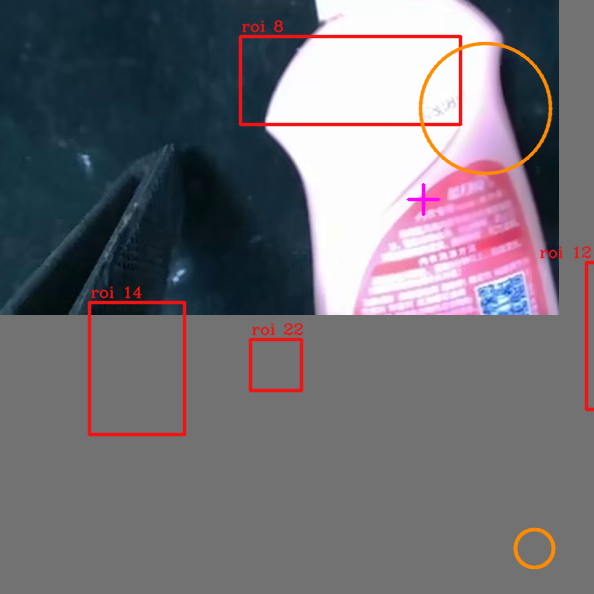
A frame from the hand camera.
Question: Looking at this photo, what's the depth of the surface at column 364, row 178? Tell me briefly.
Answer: Roughly 0.101 metres from the viewpoint.

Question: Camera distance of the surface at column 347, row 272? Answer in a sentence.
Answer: The depth is 0.104 metres.

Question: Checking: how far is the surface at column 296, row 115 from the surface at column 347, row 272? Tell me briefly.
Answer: approx 0.034 metres

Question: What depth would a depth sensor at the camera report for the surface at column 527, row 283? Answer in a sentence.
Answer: The surface at column 527, row 283 sits about 0.101 metres away.

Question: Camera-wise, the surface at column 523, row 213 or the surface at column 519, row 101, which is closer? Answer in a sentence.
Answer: That's the surface at column 523, row 213.

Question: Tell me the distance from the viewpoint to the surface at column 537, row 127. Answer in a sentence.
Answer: It's roughly 0.124 metres from the lens.

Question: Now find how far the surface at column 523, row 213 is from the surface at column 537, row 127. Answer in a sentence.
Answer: It comes to 0.034 metres.

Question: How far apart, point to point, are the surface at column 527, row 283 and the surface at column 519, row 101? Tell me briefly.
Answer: Around 0.047 metres, point to point.

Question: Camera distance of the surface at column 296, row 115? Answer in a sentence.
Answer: That's 0.106 metres.

